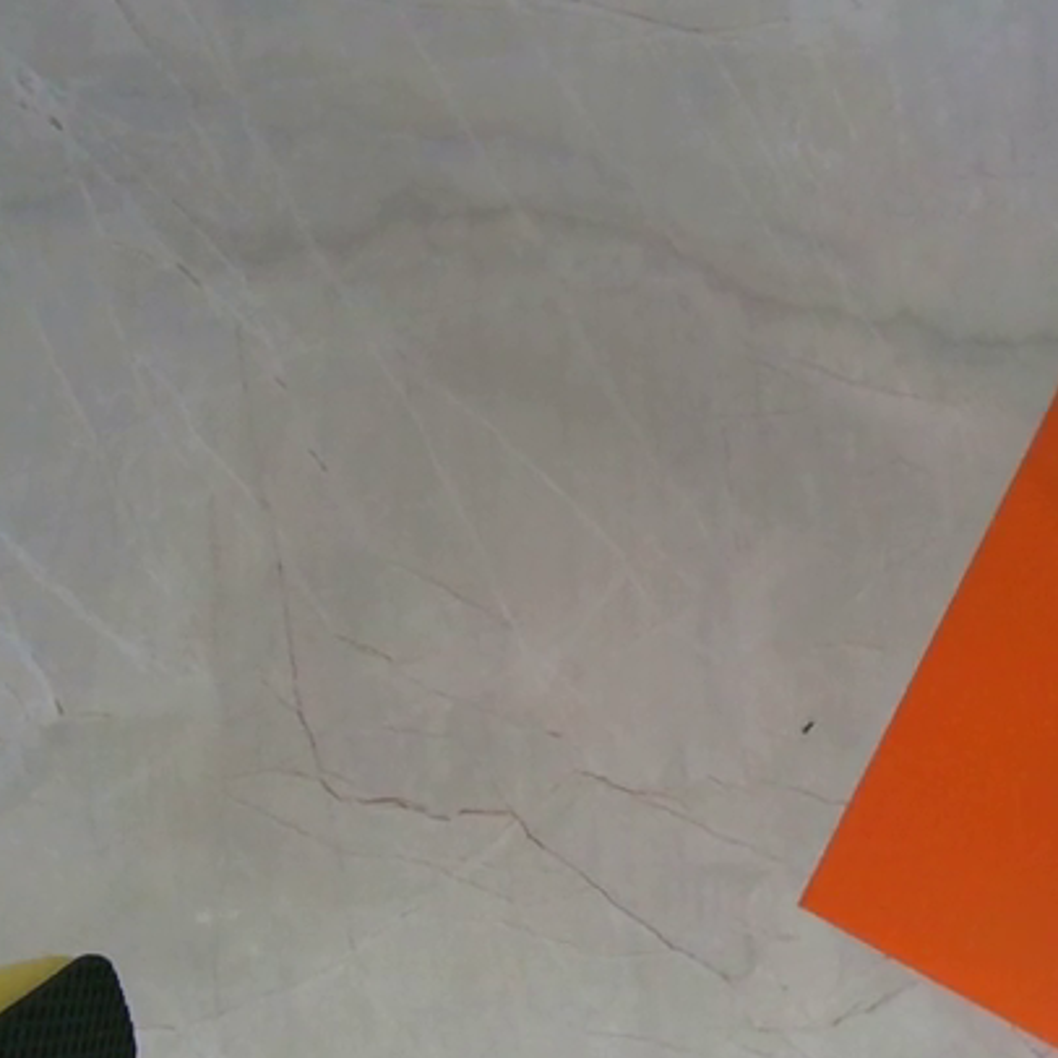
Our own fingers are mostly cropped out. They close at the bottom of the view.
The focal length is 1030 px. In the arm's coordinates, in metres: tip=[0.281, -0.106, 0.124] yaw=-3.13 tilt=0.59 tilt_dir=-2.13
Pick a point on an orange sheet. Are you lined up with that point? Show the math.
Orange sheet: at (1038, 816)
Going straight down, the gripper lands at: (429, 826)
Offset right in the image ≈ 0.140 m
Offset up in the image ≈ -0.007 m
Image right, in the arm's axes = (cos(yaw), sin(yaw)) = (cos(-3.13), sin(-3.13)) = (-1.000, -0.012)
Image up, in the arm's axes = (-sin(yaw), cos(yaw)) = (0.012, -1.000)
Move = offset right × image right + offset up × image up = 0.140 × (-1.000, -0.012) + (-0.007) × (0.012, -1.000) = (-0.140, 0.005) m
Target = tip + move = (0.281, -0.106) + (-0.140, 0.005) = (0.141, -0.101) m
Distance to move = √((-0.140)² + 0.005²) = 0.140 m
Lined up (within 0.02 m)? 0.140 ≥ 0.02, so no
